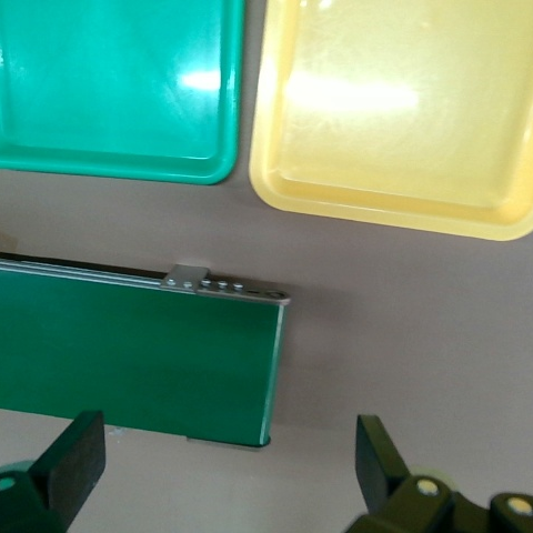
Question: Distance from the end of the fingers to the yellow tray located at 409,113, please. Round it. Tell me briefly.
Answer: 33 centimeters in a straight line.

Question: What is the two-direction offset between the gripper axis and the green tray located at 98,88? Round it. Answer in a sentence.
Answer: The in-plane displacement from the gripper axis to the green tray located at 98,88 amounts to 14 centimeters left and 20 centimeters up.

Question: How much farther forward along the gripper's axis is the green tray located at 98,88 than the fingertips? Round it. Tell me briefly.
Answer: About 26 centimeters, forward only.

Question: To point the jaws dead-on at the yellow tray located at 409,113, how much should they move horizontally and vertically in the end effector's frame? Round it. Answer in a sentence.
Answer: The gripper should go 14 centimeters right and 17 centimeters up.

